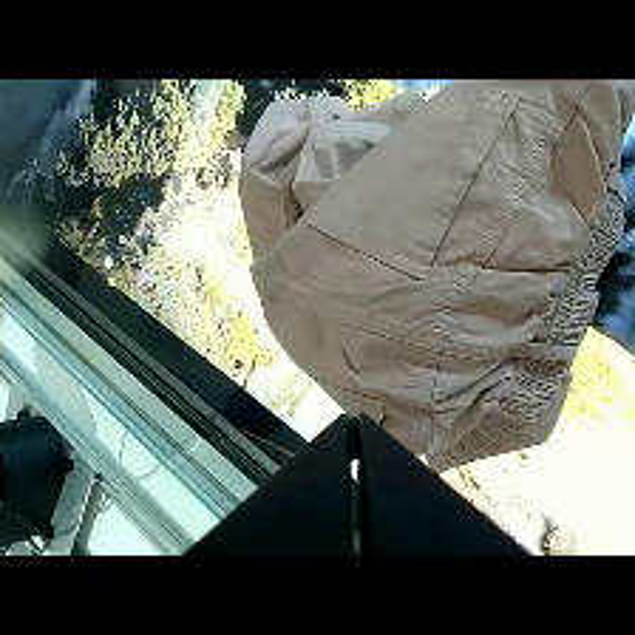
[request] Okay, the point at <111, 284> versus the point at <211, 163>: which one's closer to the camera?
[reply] point at <211, 163>
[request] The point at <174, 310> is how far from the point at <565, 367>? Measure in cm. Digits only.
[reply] 34.8
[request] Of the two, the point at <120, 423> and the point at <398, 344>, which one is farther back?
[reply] point at <120, 423>
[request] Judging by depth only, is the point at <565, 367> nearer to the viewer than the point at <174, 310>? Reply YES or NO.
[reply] YES
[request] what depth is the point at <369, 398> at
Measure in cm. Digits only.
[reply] 35.8
